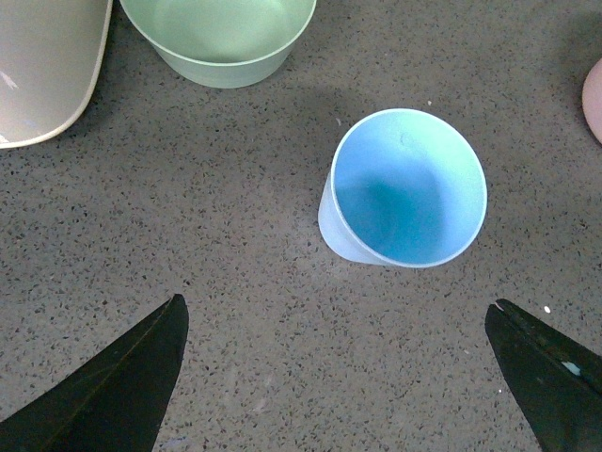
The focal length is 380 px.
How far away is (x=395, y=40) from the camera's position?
0.958ft

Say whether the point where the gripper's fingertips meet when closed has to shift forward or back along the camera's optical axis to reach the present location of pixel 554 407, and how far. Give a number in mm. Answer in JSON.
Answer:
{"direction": "back", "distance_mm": 24}

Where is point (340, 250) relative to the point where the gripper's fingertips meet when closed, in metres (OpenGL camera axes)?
(0.015, 0.010, -0.120)

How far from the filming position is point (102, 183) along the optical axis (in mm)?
234

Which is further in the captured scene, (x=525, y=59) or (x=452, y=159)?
(x=525, y=59)

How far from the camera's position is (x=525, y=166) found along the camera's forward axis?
28.6 cm

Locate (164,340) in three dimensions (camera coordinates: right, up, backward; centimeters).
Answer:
(-3.1, -2.5, -8.5)

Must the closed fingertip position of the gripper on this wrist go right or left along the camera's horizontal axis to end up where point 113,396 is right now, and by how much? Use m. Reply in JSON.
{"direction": "left", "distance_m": 0.043}

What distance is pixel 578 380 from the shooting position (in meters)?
0.072

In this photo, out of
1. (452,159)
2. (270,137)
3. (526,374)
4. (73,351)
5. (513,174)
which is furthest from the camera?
(513,174)

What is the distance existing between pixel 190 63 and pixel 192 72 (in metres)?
0.016

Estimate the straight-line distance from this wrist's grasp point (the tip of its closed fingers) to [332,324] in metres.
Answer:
0.142

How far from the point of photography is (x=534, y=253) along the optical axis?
27.1 centimetres

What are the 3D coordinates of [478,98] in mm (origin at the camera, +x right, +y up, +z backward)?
(139, 104, -293)

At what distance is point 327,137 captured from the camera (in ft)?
0.868

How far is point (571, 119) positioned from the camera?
0.302 meters

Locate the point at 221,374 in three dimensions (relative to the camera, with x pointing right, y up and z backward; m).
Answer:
(-0.047, -0.085, -0.222)

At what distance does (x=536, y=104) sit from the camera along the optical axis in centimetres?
30.0

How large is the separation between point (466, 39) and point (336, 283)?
229 millimetres

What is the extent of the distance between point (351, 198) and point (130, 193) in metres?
0.143

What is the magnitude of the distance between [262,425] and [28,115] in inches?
8.47

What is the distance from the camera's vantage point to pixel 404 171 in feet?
0.729

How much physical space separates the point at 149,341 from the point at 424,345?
8.13 inches

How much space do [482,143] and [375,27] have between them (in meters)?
0.122

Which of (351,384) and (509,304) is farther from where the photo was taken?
(351,384)

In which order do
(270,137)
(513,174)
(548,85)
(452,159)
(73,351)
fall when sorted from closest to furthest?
(452,159), (73,351), (270,137), (513,174), (548,85)

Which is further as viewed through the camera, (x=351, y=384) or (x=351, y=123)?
(x=351, y=123)
